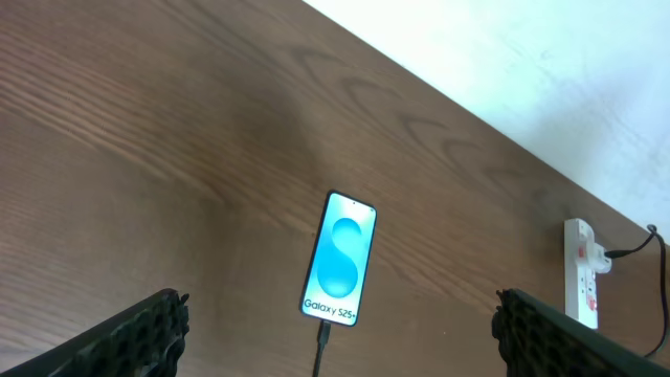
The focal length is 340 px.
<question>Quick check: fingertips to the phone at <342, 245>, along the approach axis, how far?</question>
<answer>About 285 mm along the axis.</answer>
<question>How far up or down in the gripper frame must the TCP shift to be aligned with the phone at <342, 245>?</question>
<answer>You'd move 182 mm down.</answer>
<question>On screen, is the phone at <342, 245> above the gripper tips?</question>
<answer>Yes.</answer>
